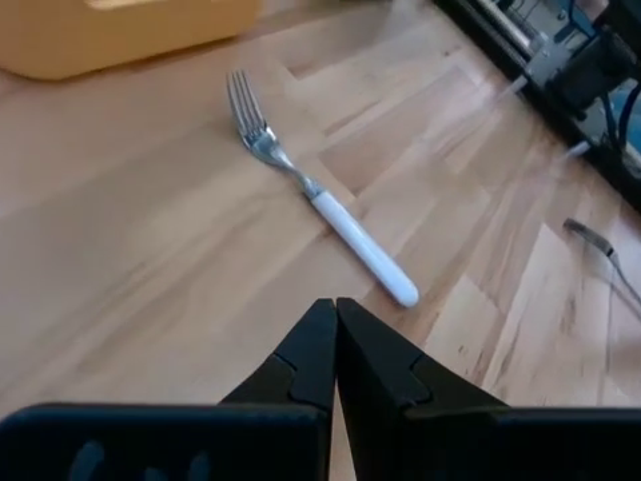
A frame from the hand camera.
the surface at (397,217)–the surface at (326,194) distance (centimetres): 6.3
camera-to-surface at (266,23) distance (centimetres): 33.0
the surface at (454,34)/the surface at (489,329) closer to camera: surface at (489,329)
which nearer the surface at (287,370) vs the surface at (326,194): surface at (287,370)
